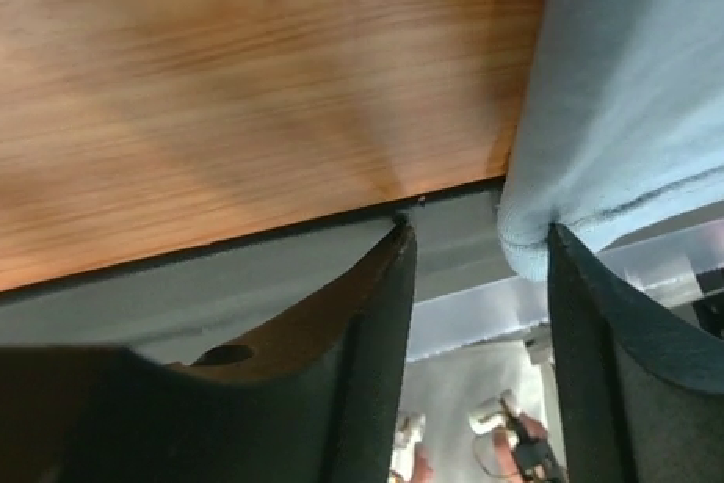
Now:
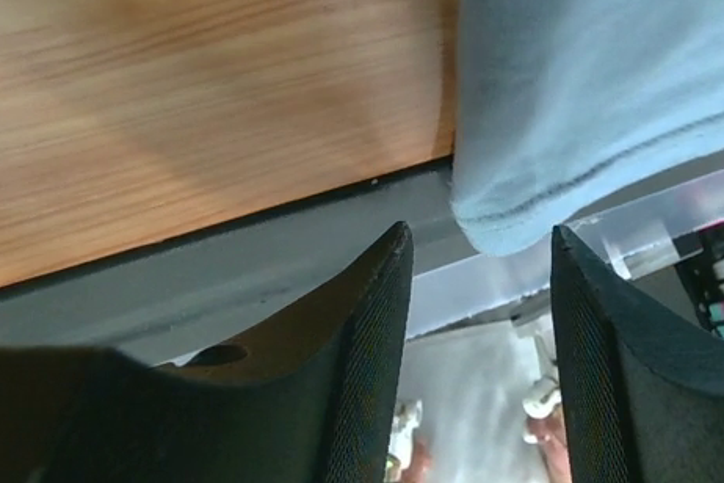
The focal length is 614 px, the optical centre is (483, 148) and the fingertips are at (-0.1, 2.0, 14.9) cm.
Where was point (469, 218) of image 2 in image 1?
[510, 242]
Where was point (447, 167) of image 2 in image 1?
[497, 187]
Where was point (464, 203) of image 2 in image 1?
[510, 223]
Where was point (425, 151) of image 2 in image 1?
[472, 172]
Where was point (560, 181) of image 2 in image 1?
[606, 207]
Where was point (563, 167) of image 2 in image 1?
[611, 194]
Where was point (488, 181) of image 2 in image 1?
[537, 203]
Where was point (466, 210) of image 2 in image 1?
[510, 231]
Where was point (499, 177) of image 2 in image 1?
[548, 200]
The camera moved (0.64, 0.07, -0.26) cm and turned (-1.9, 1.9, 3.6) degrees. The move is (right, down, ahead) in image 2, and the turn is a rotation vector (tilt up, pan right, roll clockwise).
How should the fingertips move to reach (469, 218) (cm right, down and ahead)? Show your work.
In image 1: (510, 242)
Lens distortion: small
With the camera's turn undone = (510, 242) rotated by (1.9, -1.9, -3.6) degrees = (495, 220)
Shift in x = 495 - 469 = 26 px
Pixels from centre = 495 - 483 = 12 px
Depth = (focal length * move right - pixels from centre * move ahead) / shift = (614 * 0.64 - 12 * (-0.26)) / 26 = (392.96 - (-3.12)) / 26 = 396.08 / 26 = 15.2 cm
Right of the camera = (x - centre x) * depth / focal length = (469 - 483) * 15.2 / 614 = -0.3 cm
Down from the camera = (y - centre y) * depth / focal length = (218 - 148) * 15.2 / 614 = 1.7 cm
Offset = (right, down, depth) - fingertips = (-0.3, 1.7, 15.2) - (-0.1, 2.0, 14.9) = (-0.2, -0.3, 0.3) cm
Would the fingertips close on that exact spot? yes
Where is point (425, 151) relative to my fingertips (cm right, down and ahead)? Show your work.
In image 1: (472, 172)
Lens distortion: small
With the camera's turn undone = (472, 172) rotated by (1.9, -1.9, -3.6) degrees = (453, 153)
Shift in x = 453 - 425 = 28 px
Pixels from centre = 453 - 483 = -30 px
Depth = (focal length * move right - pixels from centre * move ahead) / shift = (614 * 0.64 - (-30) * (-0.26)) / 28 = (392.96 - 7.8) / 28 = 385.16 / 28 = 13.8 cm
Right of the camera = (x - centre x) * depth / focal length = (425 - 483) * 13.8 / 614 = -1.3 cm
Down from the camera = (y - centre y) * depth / focal length = (151 - 148) * 13.8 / 614 = 0.1 cm
Offset = (right, down, depth) - fingertips = (-1.3, 0.1, 13.8) - (-0.1, 2.0, 14.9) = (-1.2, -1.9, -1.1) cm
Would the fingertips close on that exact spot? no
